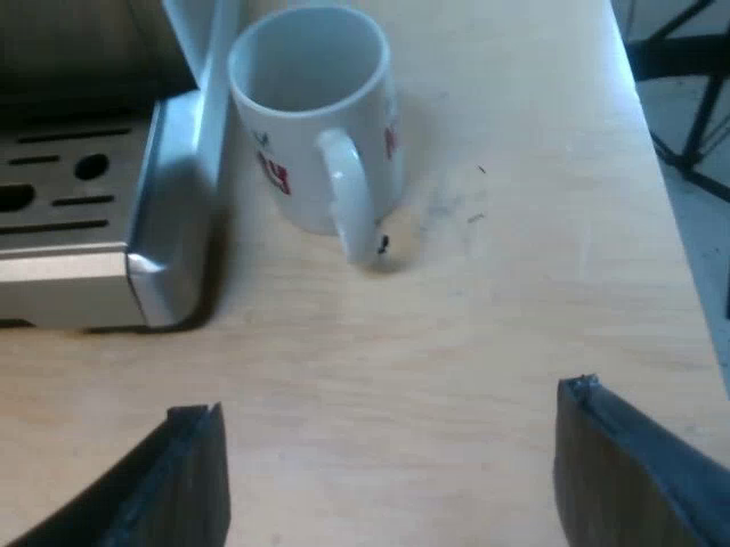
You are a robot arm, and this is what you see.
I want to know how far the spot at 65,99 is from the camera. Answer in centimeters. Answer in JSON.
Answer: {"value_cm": 41.2}
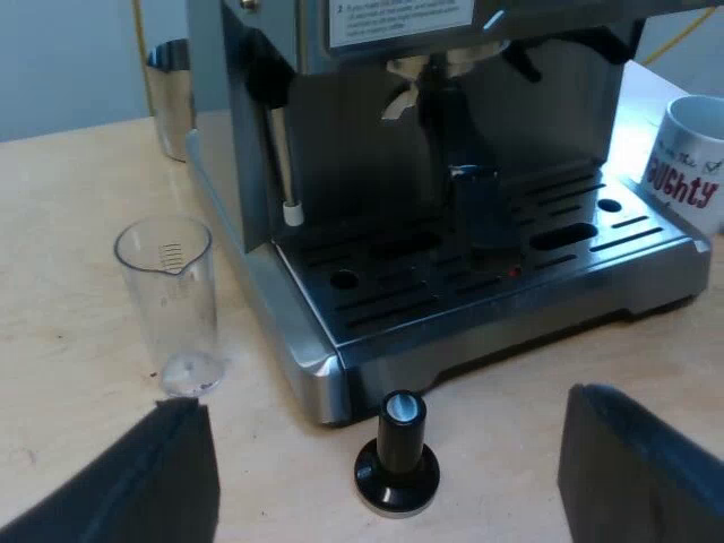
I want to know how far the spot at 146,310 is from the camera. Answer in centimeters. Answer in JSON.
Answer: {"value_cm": 39.4}
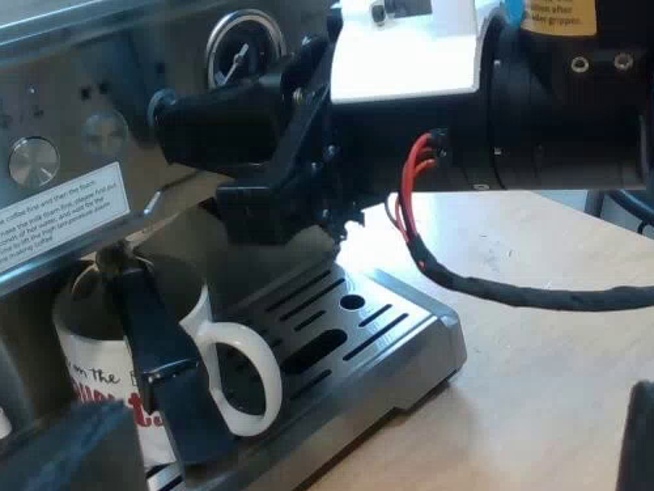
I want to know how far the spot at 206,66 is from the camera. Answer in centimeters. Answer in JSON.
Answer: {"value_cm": 34.2}
